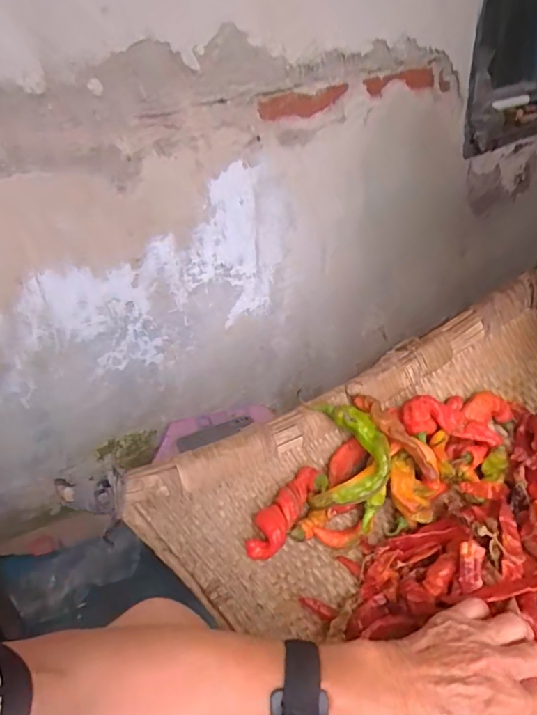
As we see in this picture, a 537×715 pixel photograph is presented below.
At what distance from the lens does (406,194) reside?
3.573ft

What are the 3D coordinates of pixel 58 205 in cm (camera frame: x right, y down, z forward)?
(-29.7, -21.4, 69.0)

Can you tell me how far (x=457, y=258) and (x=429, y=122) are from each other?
1.339ft

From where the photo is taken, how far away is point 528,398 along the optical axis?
660 mm

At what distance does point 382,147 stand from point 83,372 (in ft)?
2.28

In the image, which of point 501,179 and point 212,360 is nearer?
point 212,360

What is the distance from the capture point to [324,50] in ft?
2.59

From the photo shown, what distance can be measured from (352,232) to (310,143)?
0.689ft

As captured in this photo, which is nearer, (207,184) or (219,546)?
(219,546)

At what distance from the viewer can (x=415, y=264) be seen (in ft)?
4.07

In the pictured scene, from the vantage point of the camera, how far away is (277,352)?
1.08 meters

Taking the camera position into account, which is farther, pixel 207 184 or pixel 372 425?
pixel 207 184

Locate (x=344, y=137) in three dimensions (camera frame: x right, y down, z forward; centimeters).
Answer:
(14.2, -41.1, 92.0)

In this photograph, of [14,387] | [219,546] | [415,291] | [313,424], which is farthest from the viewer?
[415,291]

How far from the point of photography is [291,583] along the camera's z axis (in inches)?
18.76

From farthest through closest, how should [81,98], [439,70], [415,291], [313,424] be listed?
[415,291] → [439,70] → [81,98] → [313,424]

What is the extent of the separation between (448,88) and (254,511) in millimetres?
965

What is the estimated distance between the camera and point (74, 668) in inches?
11.25

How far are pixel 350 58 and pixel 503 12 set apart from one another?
25.83 inches

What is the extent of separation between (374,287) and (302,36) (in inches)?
22.37

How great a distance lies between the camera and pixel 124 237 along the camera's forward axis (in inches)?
29.72

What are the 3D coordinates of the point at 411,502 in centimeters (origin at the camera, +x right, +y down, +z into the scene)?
(14.7, 14.9, 50.5)

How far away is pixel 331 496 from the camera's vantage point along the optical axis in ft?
1.66
